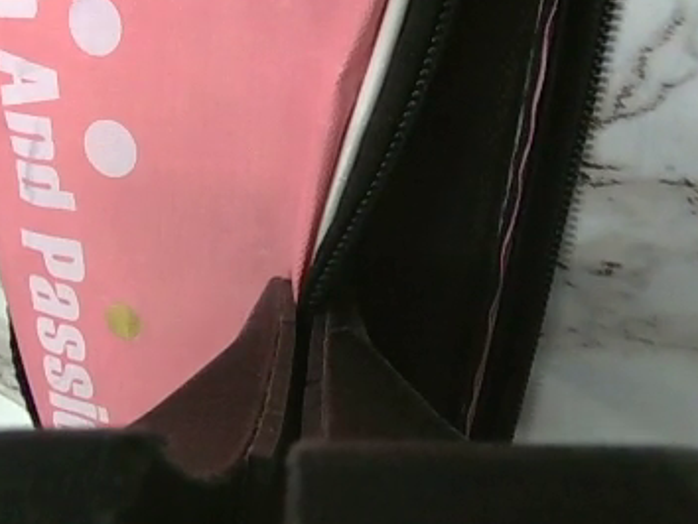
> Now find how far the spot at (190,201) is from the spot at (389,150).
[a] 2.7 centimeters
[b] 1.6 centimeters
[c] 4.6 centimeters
[c] 4.6 centimeters
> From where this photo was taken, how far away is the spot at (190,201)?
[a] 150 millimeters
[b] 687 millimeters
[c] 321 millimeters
[a] 150 millimeters
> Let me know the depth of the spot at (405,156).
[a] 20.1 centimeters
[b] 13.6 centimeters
[b] 13.6 centimeters
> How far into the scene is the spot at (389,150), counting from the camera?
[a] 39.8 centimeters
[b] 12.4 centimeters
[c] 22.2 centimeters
[b] 12.4 centimeters
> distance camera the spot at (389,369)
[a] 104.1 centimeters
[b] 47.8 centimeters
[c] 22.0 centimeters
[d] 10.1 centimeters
[d] 10.1 centimeters
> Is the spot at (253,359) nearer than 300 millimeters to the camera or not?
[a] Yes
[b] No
[a] Yes
